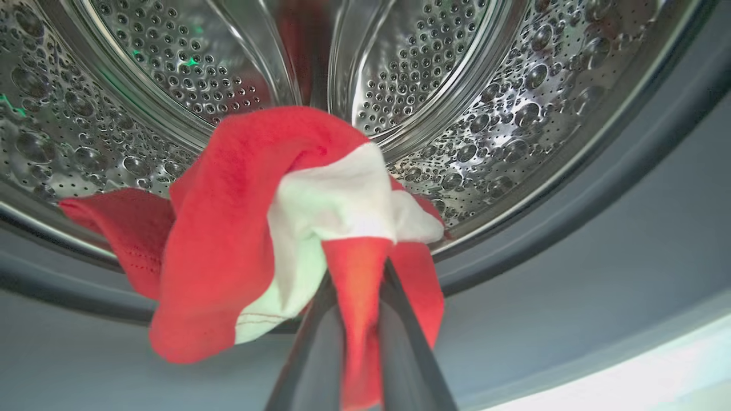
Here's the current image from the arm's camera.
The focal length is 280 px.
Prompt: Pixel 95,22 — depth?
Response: That's 25.5 cm.

